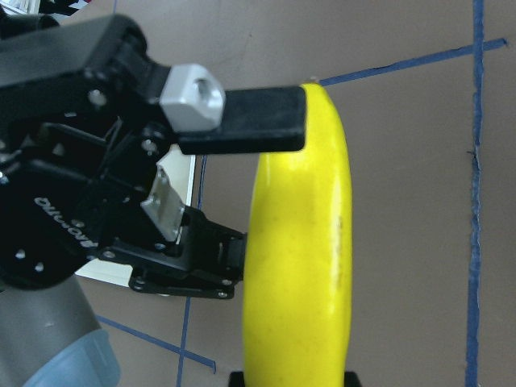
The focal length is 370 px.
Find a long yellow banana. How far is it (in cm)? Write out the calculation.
Pixel: (298, 255)
Opposite edges: (248, 234), (351, 236)
Size in the image = sqrt((351 - 248)**2 + (236 - 234)**2) = 103 px
Real size ~ 3.7 cm
Distance = focal length * real size / size in the image = 370 * 3.7 / 103 = 13.3 cm
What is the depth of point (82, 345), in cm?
21.0
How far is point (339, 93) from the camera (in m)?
0.479
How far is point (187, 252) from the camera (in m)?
0.199
